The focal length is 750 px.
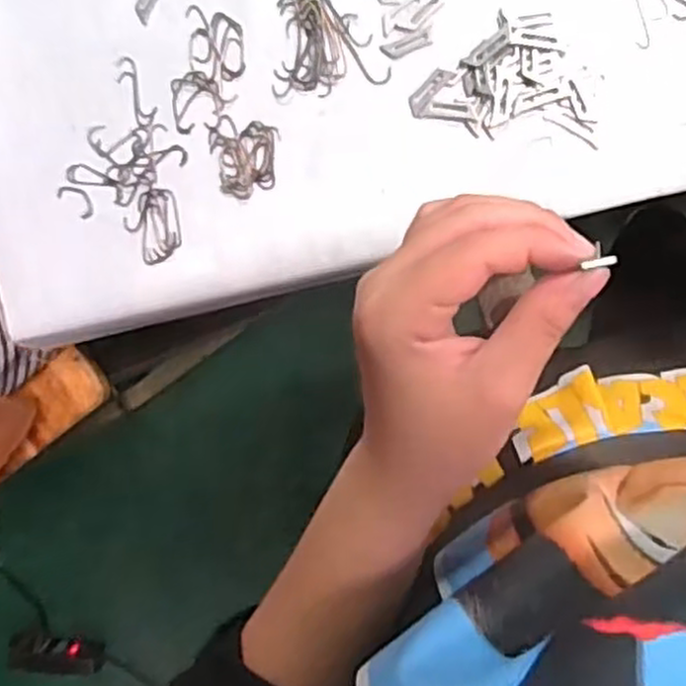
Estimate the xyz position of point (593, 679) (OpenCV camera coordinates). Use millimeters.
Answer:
(61, 79, 198)

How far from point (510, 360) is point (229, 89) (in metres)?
0.294

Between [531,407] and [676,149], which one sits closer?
[531,407]

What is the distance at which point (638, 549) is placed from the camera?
10.06 inches

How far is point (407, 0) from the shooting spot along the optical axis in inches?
16.64

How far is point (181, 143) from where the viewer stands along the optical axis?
464 millimetres

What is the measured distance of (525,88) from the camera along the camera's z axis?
41.7 cm

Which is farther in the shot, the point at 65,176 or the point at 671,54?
the point at 65,176

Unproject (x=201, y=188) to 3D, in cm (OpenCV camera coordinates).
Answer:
(-8.9, -9.9, 46.9)

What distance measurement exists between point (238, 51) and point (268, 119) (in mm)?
47

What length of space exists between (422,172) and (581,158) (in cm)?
9.4

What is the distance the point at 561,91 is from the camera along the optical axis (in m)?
0.414

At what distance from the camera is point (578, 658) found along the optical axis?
0.201 m

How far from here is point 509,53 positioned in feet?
1.352

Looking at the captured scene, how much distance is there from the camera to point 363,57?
1.420 ft

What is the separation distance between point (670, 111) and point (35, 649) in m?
1.406

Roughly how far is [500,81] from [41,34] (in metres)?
0.293

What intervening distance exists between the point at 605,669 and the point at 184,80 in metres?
0.390

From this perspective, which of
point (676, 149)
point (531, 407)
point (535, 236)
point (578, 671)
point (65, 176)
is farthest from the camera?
point (65, 176)

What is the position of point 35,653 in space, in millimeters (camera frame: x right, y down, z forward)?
(-508, 499, 1395)

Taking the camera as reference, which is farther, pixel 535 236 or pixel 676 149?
pixel 676 149

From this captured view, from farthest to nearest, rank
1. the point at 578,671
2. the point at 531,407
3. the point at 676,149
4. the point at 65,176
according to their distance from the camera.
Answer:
1. the point at 65,176
2. the point at 676,149
3. the point at 531,407
4. the point at 578,671

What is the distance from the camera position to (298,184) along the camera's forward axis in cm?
45.6
